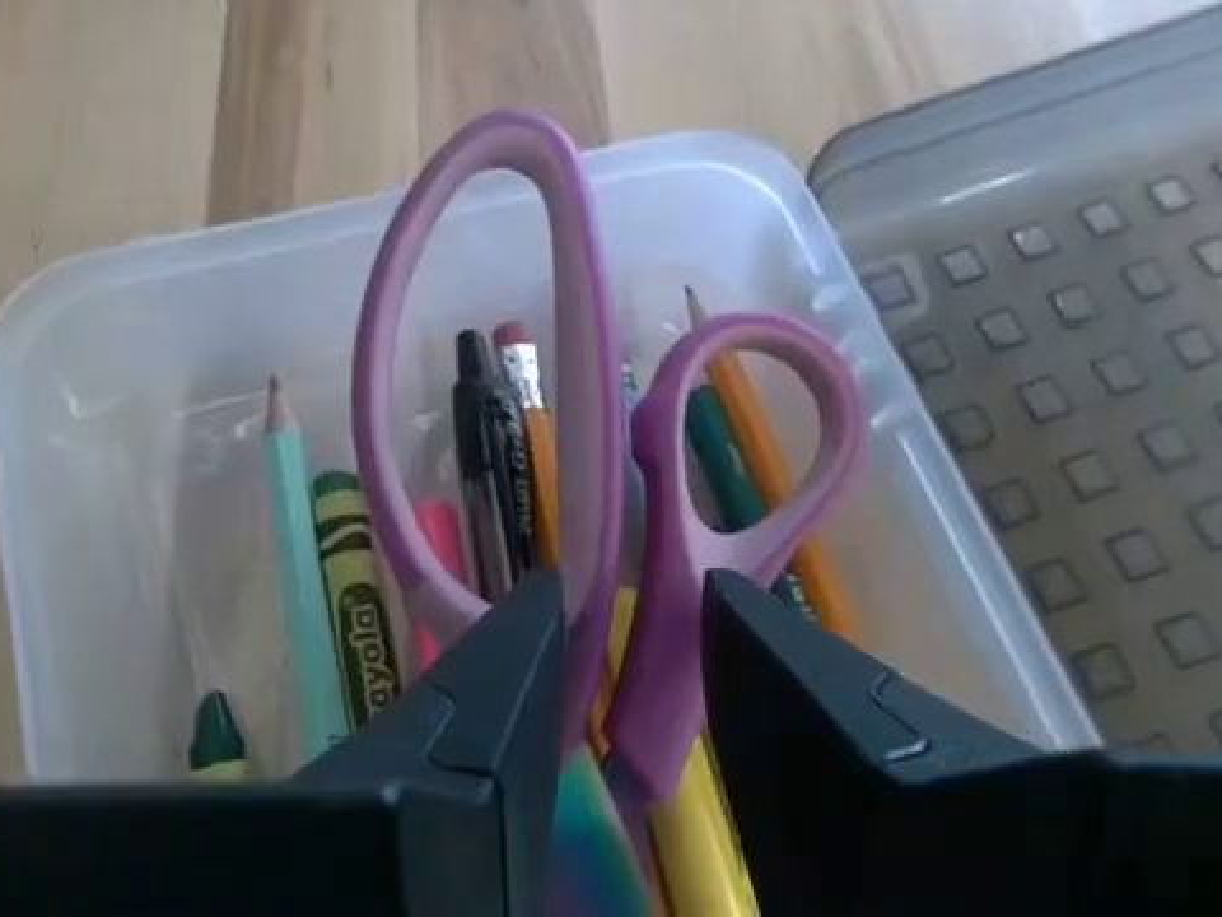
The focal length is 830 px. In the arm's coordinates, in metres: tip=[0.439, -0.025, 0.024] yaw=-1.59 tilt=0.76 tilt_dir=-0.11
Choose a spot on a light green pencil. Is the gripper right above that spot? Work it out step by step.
Light green pencil: pixel (296, 546)
Going straight down, the gripper lands at: (632, 601)
Offset right in the image: about -0.049 m
Offset up in the image: about 0.013 m
Image right, in the arm's axes = (cos(yaw), sin(yaw)) = (cos(-1.59), sin(-1.59)) = (-0.019, -1.000)
Image up, in the arm's axes = (-sin(yaw), cos(yaw)) = (1.000, -0.019)
Move = offset right * image right + offset up * image up = -0.049 * (-0.019, -1.000) + 0.013 * (1.000, -0.019) = (0.014, 0.049) m
New position = tip + move = (0.439, -0.025) + (0.014, 0.049) = (0.453, 0.024) m
Distance to move = sqrt(0.014^2 + 0.049^2) = 0.051 m
Lined up (within 0.02 m)? 0.051 >= 0.02, so no
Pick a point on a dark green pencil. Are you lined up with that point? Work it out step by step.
Dark green pencil: pixel (716, 459)
Going straight down, the gripper lands at: (632, 601)
Offset right in the image: about 0.017 m
Offset up in the image: about 0.028 m
Image right, in the arm's axes = (cos(yaw), sin(yaw)) = (cos(-1.59), sin(-1.59)) = (-0.019, -1.000)
Image up, in the arm's axes = (-sin(yaw), cos(yaw)) = (1.000, -0.019)
Move = offset right * image right + offset up * image up = 0.017 * (-0.019, -1.000) + 0.028 * (1.000, -0.019) = (0.028, -0.018) m
New position = tip + move = (0.439, -0.025) + (0.028, -0.018) = (0.467, -0.043) m
Distance to move = sqrt(0.028^2 + (-0.018)^2) = 0.033 m
Lined up (within 0.02 m)? 0.033 >= 0.02, so no
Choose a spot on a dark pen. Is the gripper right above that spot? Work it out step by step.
Dark pen: pixel (482, 444)
Going straight down, the gripper lands at: (632, 601)
Offset right in the image: about -0.021 m
Offset up in the image: about 0.029 m
Image right, in the arm's axes = (cos(yaw), sin(yaw)) = (cos(-1.59), sin(-1.59)) = (-0.019, -1.000)
Image up, in the arm's axes = (-sin(yaw), cos(yaw)) = (1.000, -0.019)
Move = offset right * image right + offset up * image up = -0.021 * (-0.019, -1.000) + 0.029 * (1.000, -0.019) = (0.029, 0.020) m
New position = tip + move = (0.439, -0.025) + (0.029, 0.020) = (0.468, -0.005) m
Distance to move = sqrt(0.029^2 + 0.020^2) = 0.035 m
Lined up (within 0.02 m)? 0.035 >= 0.02, so no
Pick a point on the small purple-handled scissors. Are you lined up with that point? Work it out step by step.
Small purple-handled scissors: pixel (490, 334)
Going straight down, the gripper lands at: (632, 601)
Offset right in the image: about -0.020 m
Offset up in the image: about 0.054 m
Image right, in the arm's axes = (cos(yaw), sin(yaw)) = (cos(-1.59), sin(-1.59)) = (-0.019, -1.000)
Image up, in the arm's axes = (-sin(yaw), cos(yaw)) = (1.000, -0.019)
Move = offset right * image right + offset up * image up = -0.020 * (-0.019, -1.000) + 0.054 * (1.000, -0.019) = (0.054, 0.019) m
New position = tip + move = (0.439, -0.025) + (0.054, 0.019) = (0.493, -0.006) m
Distance to move = sqrt(0.054^2 + 0.019^2) = 0.057 m
Lined up (within 0.02 m)? 0.057 >= 0.02, so no
